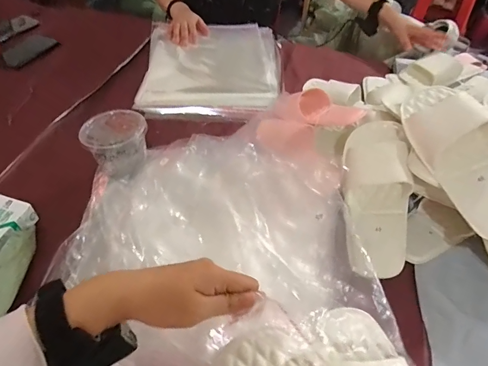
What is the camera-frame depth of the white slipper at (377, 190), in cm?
59.3
